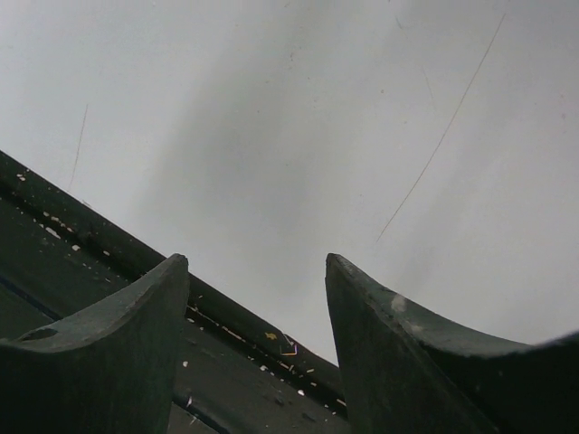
- Which sits in front relative to the camera, pixel (565, 366) or pixel (219, 157)?
- Pixel (565, 366).
- Is pixel (253, 119) nearer to the camera than pixel (470, 342), or the other way round?
- Pixel (470, 342).
- Distance, pixel (565, 366) to pixel (253, 119)?
- Approx. 28.1 cm.
- how far pixel (250, 334) from pixel (219, 157)
- Approx. 13.8 cm.
- Give me the depth of pixel (353, 49).
- Approx. 29.8 cm.
- What's the camera depth reading for pixel (250, 334)?
- Approx. 29.6 cm.
